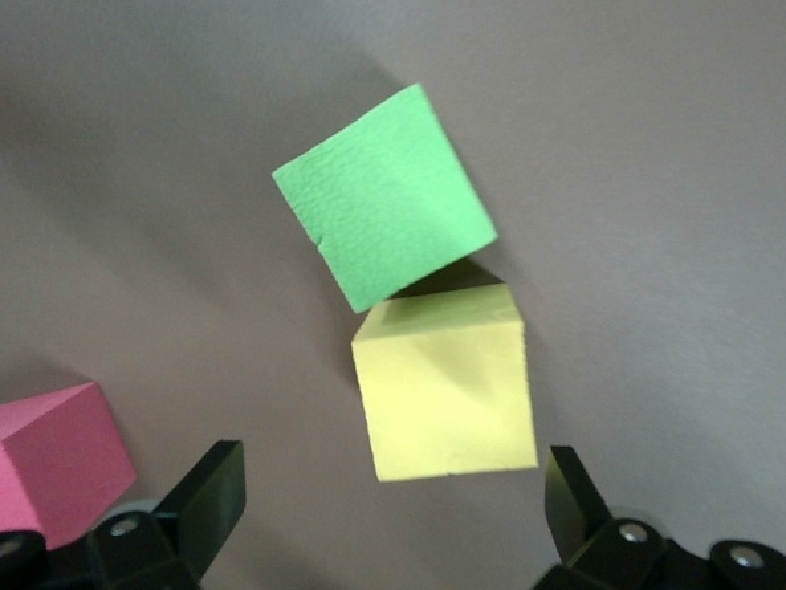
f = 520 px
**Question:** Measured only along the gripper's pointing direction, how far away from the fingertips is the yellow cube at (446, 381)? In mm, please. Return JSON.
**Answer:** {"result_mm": 28}

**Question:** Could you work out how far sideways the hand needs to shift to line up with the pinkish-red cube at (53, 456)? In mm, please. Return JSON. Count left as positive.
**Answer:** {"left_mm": 162}

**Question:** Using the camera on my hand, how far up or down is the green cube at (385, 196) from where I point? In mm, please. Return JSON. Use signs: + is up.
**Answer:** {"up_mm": 89}

